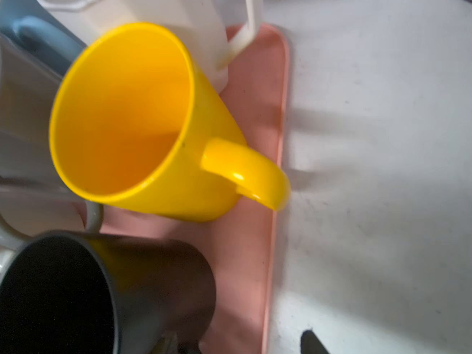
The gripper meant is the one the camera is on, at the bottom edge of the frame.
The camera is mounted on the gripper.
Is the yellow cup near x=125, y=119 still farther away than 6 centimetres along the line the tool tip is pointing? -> yes
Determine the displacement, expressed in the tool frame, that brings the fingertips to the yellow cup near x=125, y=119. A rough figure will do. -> 0.07 metres left, 0.06 metres up, 0.09 metres forward
